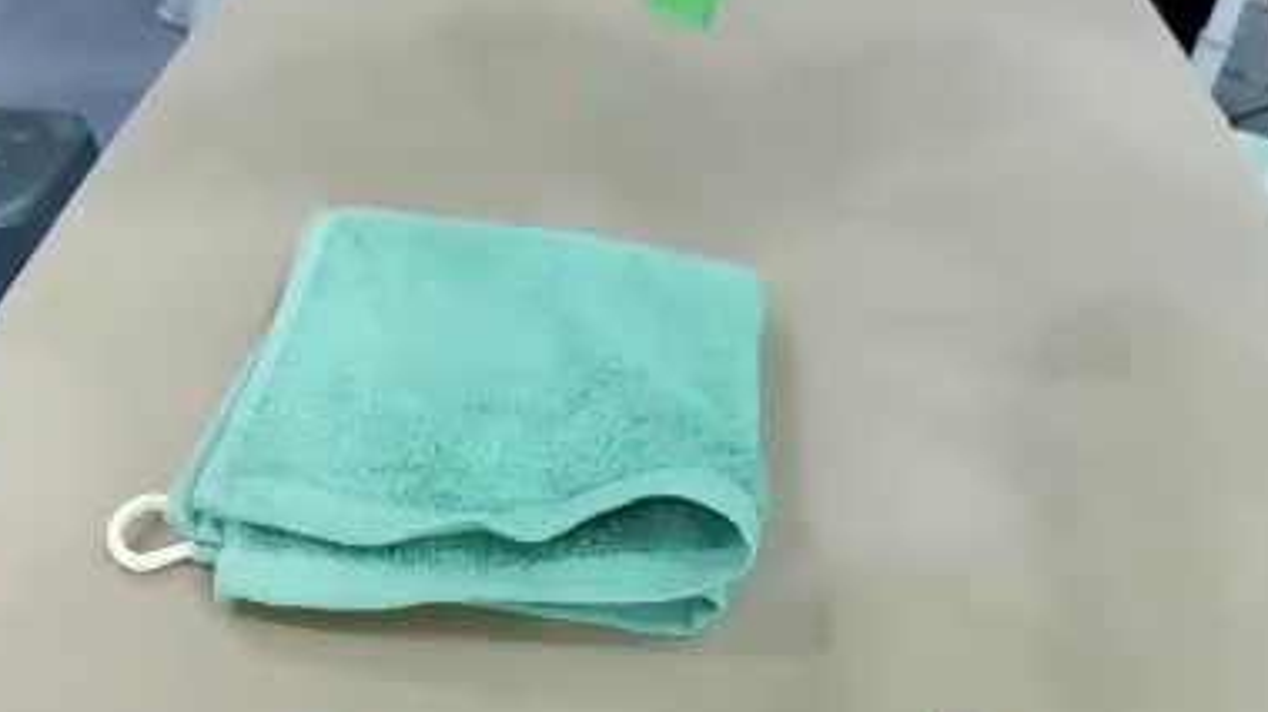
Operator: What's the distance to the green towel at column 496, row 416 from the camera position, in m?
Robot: About 0.416 m
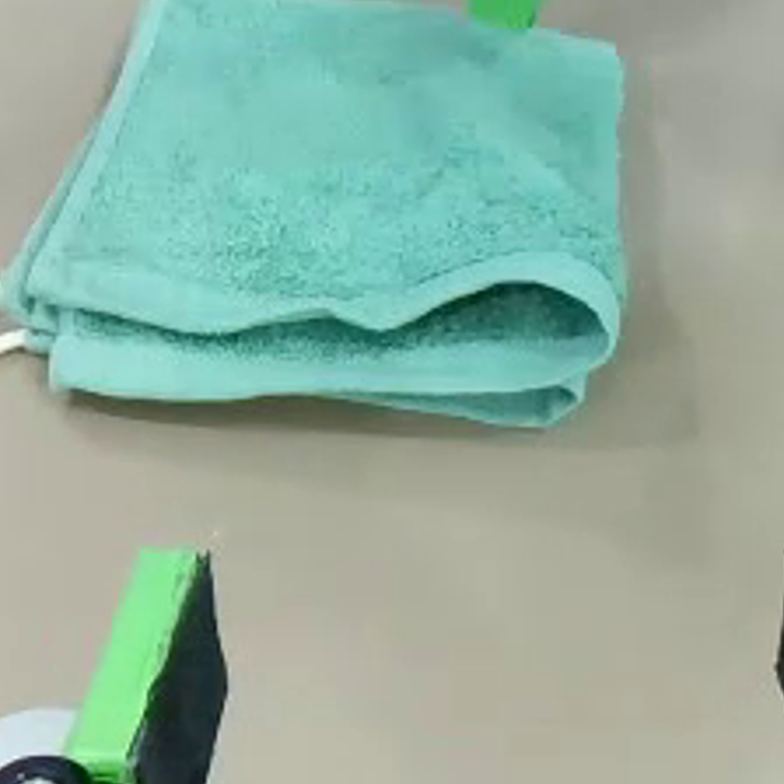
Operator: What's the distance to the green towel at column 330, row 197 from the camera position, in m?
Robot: About 0.416 m
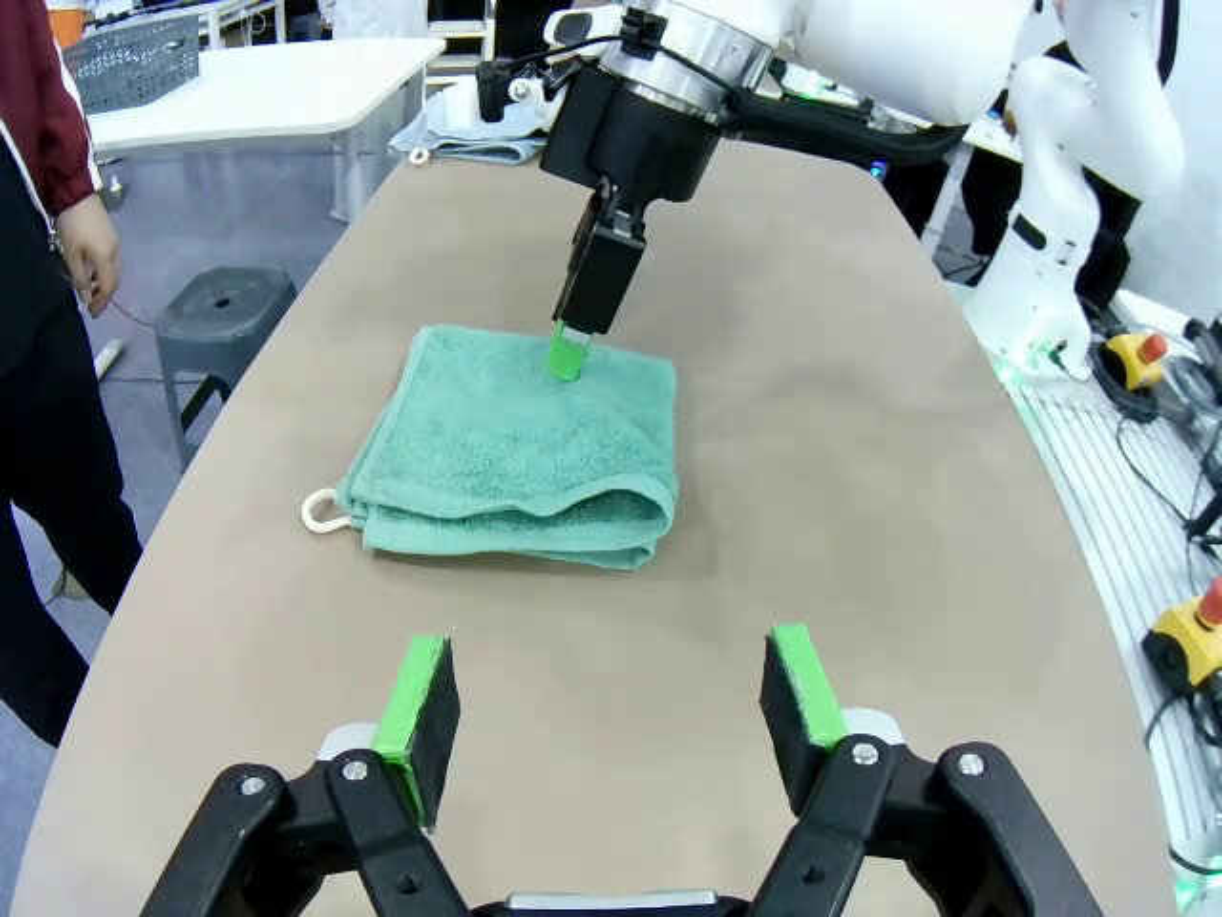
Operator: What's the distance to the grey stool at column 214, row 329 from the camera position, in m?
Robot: About 1.191 m
